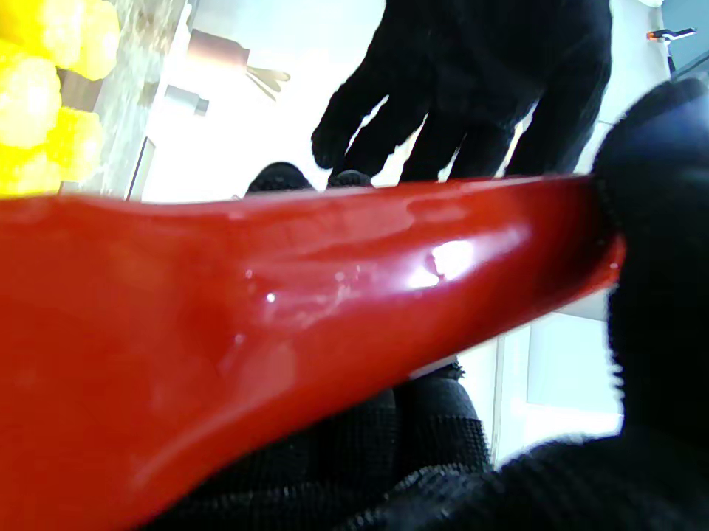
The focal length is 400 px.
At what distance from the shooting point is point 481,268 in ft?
0.25

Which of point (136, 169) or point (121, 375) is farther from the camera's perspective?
point (136, 169)

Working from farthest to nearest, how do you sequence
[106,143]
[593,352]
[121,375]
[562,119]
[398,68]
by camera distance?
[593,352] > [106,143] > [398,68] > [562,119] > [121,375]

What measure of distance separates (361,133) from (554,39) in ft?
0.31

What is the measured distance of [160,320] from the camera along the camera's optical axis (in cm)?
5.3

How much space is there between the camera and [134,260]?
5.3 centimetres

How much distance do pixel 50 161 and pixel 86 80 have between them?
142 millimetres

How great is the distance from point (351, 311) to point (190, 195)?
653mm

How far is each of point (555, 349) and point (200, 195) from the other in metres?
0.74

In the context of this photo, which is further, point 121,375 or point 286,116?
point 286,116

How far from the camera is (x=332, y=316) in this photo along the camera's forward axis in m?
0.06

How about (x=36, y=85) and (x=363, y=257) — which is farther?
(x=36, y=85)

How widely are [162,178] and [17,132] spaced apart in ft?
1.59

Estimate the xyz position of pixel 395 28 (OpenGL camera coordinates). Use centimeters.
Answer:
(2.0, 11.4, -19.3)

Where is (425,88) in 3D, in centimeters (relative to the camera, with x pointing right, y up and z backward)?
(3.6, 9.1, -20.5)

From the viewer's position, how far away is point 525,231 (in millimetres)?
81

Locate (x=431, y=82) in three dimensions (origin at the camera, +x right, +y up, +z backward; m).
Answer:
(0.039, 0.092, -0.202)

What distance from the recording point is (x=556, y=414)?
0.79 m

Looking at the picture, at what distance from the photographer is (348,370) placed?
0.219ft

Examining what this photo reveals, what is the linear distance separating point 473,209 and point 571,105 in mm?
122

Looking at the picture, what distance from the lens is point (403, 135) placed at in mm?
212

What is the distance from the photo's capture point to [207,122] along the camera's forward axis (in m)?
0.69

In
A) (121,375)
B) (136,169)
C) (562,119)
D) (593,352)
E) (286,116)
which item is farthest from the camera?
(593,352)
